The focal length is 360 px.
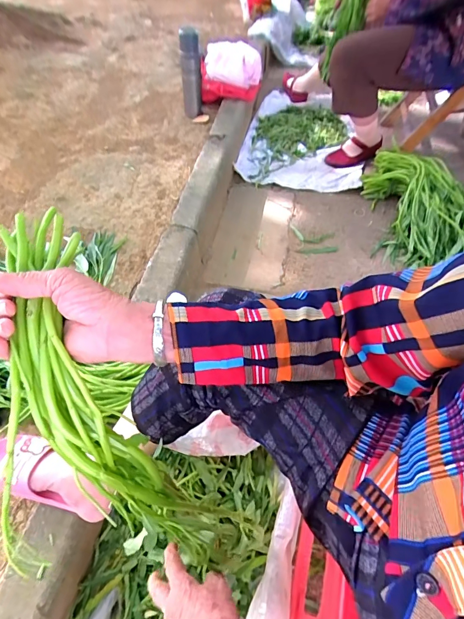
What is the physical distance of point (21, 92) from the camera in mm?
1499

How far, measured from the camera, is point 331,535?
0.35 meters

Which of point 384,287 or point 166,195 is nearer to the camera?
point 384,287

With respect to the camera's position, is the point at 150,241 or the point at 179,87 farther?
the point at 179,87

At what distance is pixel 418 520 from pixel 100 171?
4.038ft

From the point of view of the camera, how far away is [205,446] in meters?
0.61

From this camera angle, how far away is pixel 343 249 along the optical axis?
1081 millimetres

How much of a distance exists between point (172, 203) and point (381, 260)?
0.65 metres

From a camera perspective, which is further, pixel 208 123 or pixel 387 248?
pixel 208 123

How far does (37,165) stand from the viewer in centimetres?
120.8

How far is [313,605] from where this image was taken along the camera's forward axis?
58.5 cm

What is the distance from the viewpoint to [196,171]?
1.08 m

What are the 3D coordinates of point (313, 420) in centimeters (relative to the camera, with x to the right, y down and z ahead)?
(7.7, 10.5, 33.7)

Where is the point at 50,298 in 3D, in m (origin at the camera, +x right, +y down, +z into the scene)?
(-0.141, -0.008, 0.276)

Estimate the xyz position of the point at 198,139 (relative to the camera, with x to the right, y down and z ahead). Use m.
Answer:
(-0.120, -0.613, 1.280)

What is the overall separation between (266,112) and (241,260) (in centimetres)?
88.9

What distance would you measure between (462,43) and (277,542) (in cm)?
144.0

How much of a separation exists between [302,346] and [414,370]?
90 mm

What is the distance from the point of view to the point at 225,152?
1.20m

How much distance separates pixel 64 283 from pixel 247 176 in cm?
114.2

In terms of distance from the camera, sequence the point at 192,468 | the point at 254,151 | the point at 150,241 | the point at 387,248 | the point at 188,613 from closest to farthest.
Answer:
the point at 188,613, the point at 192,468, the point at 150,241, the point at 387,248, the point at 254,151

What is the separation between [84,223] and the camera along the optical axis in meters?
1.02

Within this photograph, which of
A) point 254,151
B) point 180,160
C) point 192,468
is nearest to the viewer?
point 192,468
